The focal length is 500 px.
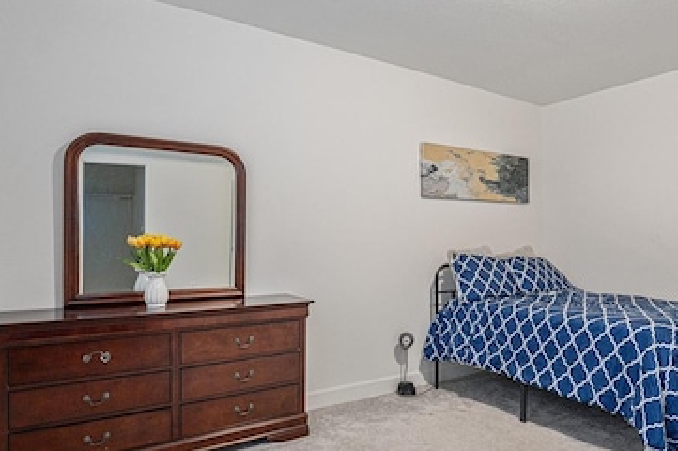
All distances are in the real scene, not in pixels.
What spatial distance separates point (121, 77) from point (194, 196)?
2.45ft

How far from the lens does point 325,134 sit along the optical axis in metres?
3.74

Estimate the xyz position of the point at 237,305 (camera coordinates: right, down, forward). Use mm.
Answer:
(-543, 461, 2998)

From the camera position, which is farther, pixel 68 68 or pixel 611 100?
pixel 611 100

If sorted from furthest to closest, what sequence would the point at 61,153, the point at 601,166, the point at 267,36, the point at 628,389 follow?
the point at 601,166
the point at 267,36
the point at 61,153
the point at 628,389

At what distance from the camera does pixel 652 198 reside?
3.78m

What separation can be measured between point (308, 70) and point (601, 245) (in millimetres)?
2892

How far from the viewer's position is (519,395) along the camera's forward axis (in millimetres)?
3641

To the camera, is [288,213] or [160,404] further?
[288,213]

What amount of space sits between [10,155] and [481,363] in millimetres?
2953

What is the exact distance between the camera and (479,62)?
383 centimetres

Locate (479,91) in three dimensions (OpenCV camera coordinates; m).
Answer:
(1.30, -1.22, 4.46)

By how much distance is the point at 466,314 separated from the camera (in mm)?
3604

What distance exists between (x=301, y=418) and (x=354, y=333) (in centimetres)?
88

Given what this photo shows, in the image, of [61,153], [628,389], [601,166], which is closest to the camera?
[628,389]

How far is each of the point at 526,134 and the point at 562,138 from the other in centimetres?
35

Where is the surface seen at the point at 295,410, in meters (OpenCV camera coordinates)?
(-0.23, 1.10, 3.03)

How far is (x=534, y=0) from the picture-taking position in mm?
2788

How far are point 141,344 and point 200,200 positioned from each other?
977mm

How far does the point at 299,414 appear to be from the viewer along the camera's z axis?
304 centimetres

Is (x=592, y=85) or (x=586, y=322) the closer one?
(x=586, y=322)

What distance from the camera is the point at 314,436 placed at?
9.89 ft

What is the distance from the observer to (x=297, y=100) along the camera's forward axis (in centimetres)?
365
